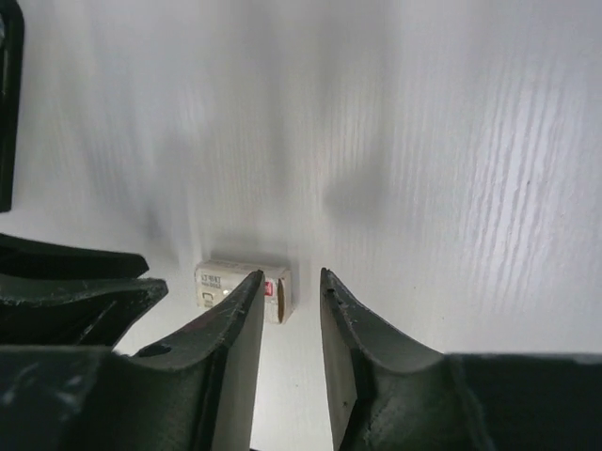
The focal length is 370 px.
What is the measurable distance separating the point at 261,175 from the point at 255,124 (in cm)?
2.7

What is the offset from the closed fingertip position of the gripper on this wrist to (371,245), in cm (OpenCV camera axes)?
(4.2, -1.1, 5.0)

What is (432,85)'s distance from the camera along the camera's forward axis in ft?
0.540

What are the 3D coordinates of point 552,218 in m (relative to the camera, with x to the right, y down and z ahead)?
(0.115, -0.005, 0.167)

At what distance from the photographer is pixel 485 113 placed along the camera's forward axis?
162 mm

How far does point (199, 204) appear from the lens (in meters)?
0.224

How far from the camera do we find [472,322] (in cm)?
19.5

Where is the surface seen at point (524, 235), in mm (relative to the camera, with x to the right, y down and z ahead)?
(106, 3, 173)

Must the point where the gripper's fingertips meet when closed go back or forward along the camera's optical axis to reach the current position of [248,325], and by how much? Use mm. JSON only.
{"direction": "back", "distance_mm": 44}

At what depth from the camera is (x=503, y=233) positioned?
6.92 inches

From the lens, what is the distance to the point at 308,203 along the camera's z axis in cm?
20.2

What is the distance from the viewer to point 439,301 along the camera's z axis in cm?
19.7

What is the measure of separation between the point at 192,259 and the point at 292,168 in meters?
0.094

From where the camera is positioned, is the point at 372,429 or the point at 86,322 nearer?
the point at 372,429

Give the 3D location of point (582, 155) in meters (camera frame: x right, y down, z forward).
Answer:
(0.121, -0.031, 0.156)

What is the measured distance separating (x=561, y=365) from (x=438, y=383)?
1.2cm

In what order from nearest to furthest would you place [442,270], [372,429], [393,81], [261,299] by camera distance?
[372,429] → [261,299] → [393,81] → [442,270]

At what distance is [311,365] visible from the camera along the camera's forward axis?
0.239 m

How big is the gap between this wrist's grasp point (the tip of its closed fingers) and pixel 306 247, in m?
0.064

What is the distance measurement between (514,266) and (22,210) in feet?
1.089

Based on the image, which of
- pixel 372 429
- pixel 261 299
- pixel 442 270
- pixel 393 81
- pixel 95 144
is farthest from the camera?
pixel 95 144

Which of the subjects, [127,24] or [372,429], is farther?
[127,24]

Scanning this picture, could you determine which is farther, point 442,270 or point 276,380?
point 276,380

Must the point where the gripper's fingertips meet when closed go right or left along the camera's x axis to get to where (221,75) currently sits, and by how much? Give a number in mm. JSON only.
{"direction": "left", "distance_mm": 38}

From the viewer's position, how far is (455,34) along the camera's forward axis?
0.156m

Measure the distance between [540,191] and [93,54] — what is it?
24.9cm

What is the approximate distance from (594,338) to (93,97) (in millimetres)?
305
